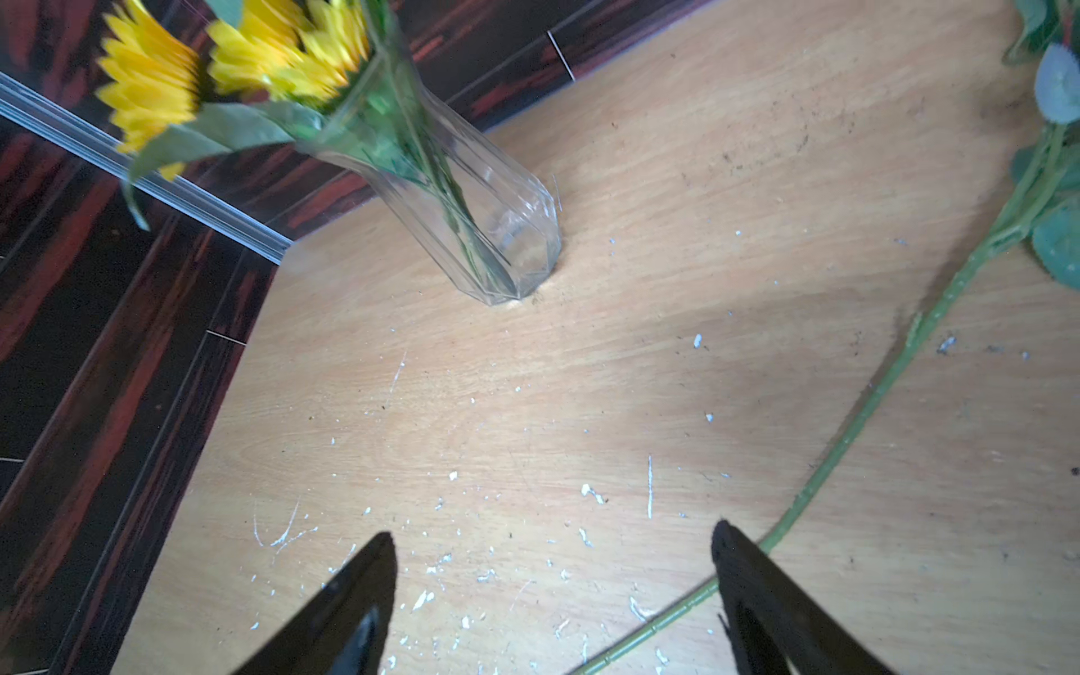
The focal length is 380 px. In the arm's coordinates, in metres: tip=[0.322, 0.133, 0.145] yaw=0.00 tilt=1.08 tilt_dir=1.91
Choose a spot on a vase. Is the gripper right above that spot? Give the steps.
Vase: pixel (474, 207)
Spot straight below the gripper: (686, 559)
Gap right in the image ≈ -0.095 m
Gap up in the image ≈ 0.209 m
Image right, in the arm's axes = (cos(yaw), sin(yaw)) = (cos(0.00), sin(0.00)) = (1.000, 0.000)
Image up, in the arm's axes = (-sin(yaw), cos(yaw)) = (0.000, 1.000)
Move = gap right × image right + gap up × image up = -0.095 × (1.000, 0.000) + 0.209 × (0.000, 1.000) = (-0.095, 0.209) m
Goal = tip + move = (0.322, 0.133) + (-0.095, 0.209) = (0.227, 0.342) m
Distance to move = √((-0.095)² + 0.209²) = 0.230 m
Lined up (within 0.02 m)? 0.230 ≥ 0.02, so no
